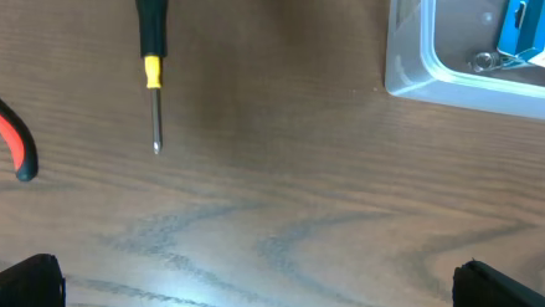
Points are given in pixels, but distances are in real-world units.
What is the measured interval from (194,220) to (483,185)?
0.233 m

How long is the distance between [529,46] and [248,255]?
268 millimetres

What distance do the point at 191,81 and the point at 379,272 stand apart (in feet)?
0.685

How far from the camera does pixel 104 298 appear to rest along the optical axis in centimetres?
29.7

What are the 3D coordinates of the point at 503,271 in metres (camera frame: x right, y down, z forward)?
(0.183, 0.094, 0.328)

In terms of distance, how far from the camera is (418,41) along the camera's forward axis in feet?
0.791

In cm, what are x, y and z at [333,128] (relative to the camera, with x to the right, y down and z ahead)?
(4.8, -2.0, 32.3)

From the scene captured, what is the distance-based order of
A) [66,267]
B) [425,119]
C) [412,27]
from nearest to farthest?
[412,27] → [66,267] → [425,119]

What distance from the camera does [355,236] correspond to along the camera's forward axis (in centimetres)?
31.9

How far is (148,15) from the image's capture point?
0.306m

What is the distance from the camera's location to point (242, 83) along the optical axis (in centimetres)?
31.9

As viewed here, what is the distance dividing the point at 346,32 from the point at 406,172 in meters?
0.123

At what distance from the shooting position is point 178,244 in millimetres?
305

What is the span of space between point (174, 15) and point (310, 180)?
171 mm

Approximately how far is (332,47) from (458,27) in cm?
11.0

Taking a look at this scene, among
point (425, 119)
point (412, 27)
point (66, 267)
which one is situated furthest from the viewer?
point (425, 119)

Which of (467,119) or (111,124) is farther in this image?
(467,119)

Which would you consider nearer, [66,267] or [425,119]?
[66,267]

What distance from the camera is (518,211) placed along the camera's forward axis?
0.333m

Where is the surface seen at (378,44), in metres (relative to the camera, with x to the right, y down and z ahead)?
(0.087, -0.091, 0.333)

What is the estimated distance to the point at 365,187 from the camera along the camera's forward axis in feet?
1.057

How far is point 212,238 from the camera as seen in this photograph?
12.13 inches
